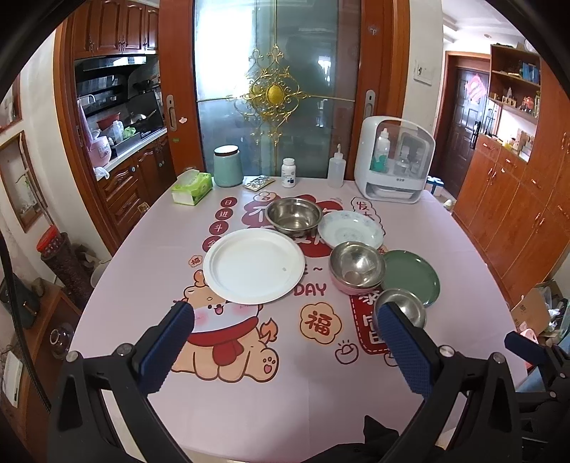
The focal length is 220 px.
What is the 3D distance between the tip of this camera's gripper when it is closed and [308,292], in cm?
33.3

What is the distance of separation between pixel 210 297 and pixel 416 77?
0.995 m

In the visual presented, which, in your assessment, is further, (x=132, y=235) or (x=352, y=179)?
(x=352, y=179)

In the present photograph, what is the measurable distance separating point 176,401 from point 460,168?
3.466 meters

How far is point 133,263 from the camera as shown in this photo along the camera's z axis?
0.491 meters

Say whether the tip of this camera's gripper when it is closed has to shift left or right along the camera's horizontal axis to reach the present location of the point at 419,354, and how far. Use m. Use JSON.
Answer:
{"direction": "right", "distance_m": 0.054}

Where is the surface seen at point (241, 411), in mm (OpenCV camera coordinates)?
(-67, 269, 267)

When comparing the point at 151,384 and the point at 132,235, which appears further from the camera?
the point at 132,235

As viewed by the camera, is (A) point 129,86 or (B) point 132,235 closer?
(B) point 132,235

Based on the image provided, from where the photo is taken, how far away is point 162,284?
1.472 ft

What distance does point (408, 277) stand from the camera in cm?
46.6

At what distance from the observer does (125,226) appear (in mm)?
1341

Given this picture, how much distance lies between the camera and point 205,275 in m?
0.453

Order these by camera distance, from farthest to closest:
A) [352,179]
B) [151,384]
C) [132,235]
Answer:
1. [352,179]
2. [132,235]
3. [151,384]

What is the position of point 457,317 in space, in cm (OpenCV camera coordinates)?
(41.2, 18.1, 37.5)

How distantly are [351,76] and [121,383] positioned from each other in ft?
3.006

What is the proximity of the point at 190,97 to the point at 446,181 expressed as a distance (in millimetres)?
3357

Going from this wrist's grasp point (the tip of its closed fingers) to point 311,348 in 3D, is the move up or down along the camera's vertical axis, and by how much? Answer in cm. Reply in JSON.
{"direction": "down", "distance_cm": 15.6}

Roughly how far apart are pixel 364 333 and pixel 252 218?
439mm

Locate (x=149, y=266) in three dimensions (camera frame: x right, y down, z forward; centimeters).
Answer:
(-34.5, 6.4, 48.8)

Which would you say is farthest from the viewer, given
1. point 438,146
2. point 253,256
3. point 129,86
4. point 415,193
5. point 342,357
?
point 438,146

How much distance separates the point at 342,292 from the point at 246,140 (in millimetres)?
678

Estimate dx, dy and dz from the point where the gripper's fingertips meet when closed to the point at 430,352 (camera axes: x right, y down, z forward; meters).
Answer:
(0.058, 0.009, -0.068)

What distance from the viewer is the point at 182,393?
10.90 inches

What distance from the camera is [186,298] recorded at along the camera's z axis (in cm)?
42.6

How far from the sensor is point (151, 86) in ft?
5.090

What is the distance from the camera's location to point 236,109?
0.715 m
